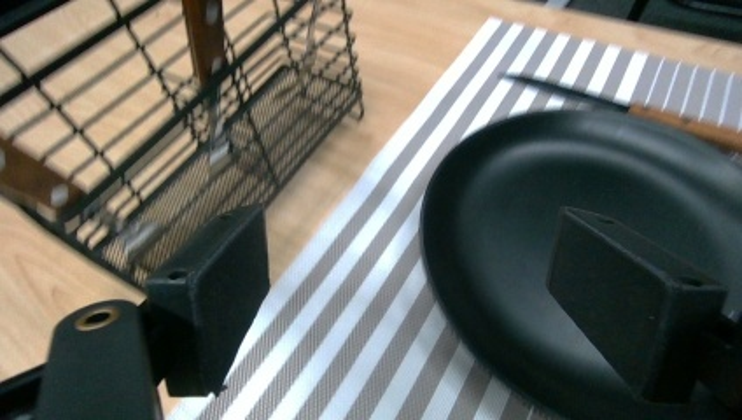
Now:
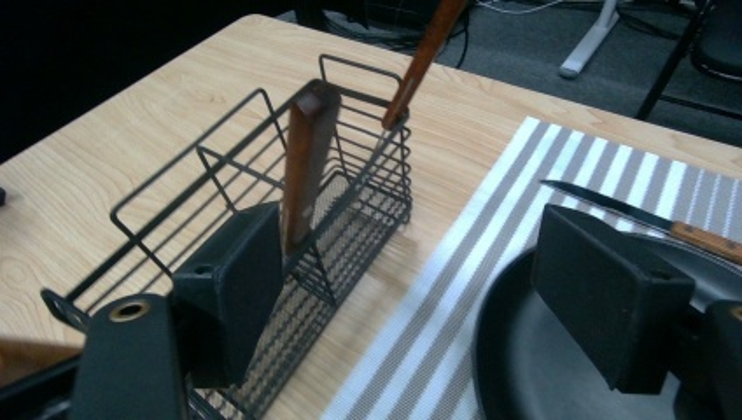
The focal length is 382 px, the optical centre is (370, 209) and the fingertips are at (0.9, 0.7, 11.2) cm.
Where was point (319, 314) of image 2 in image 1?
[261, 195]
